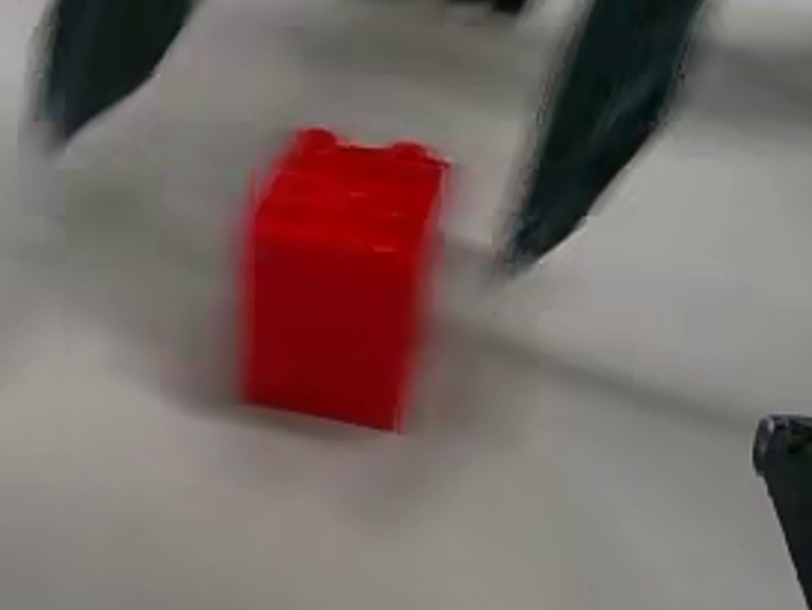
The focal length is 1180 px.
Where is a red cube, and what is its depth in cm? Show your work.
Pixel: (345, 220)
Edge pixels: (313, 414), (356, 145)
Size in pixels = sqrt((356 - 313)^2 + (414 - 145)^2) = 272 px
Actual size: about 4.6 cm
Distance = focal length * actual size / size in pixels = 1180 * 4.6 / 272 = 20.0 cm
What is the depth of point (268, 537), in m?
0.19
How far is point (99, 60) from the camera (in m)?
0.19
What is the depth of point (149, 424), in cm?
20.7
